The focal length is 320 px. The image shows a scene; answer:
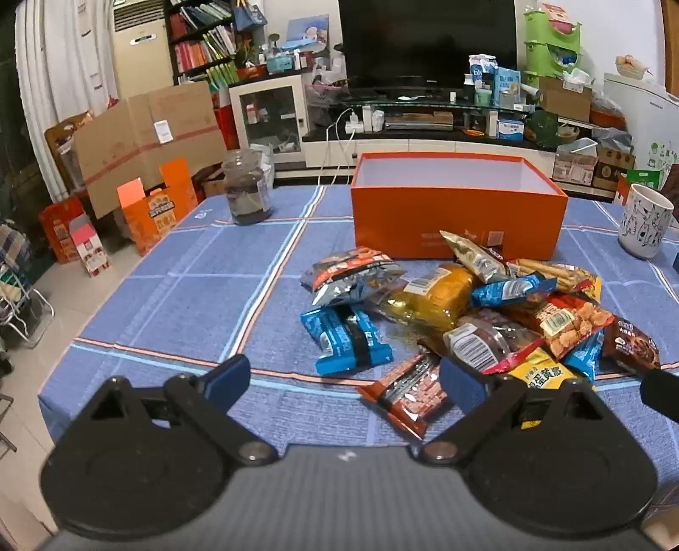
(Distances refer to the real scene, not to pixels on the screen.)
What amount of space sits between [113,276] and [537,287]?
161.9 cm

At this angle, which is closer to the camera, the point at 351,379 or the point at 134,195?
the point at 351,379

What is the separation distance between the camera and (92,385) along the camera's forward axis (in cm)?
27.0

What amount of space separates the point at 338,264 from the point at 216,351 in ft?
0.522

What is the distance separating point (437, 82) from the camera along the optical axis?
1.472 metres

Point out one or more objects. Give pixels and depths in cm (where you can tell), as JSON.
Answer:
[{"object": "glass jar", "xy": [247, 189]}, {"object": "blue packet", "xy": [346, 339], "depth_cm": 27.8}, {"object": "red-brown bar", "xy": [408, 392], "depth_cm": 23.0}]

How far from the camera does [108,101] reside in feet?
4.191

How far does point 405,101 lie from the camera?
1.432m

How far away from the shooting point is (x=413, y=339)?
0.303 meters

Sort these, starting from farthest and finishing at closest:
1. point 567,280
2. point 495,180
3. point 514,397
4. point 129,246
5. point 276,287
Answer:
1. point 129,246
2. point 495,180
3. point 276,287
4. point 567,280
5. point 514,397

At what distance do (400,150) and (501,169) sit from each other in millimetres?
1137

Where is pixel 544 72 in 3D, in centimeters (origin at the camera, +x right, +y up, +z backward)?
(112.7, 121.0, -127.0)

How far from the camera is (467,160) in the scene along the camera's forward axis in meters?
0.460

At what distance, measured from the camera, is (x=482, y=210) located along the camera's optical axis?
1.140 ft

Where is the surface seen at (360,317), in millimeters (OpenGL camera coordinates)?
(10, -35, -301)

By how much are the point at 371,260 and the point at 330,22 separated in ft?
7.042

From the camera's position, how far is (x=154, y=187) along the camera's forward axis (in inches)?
49.59

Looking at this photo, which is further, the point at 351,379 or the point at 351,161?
the point at 351,161
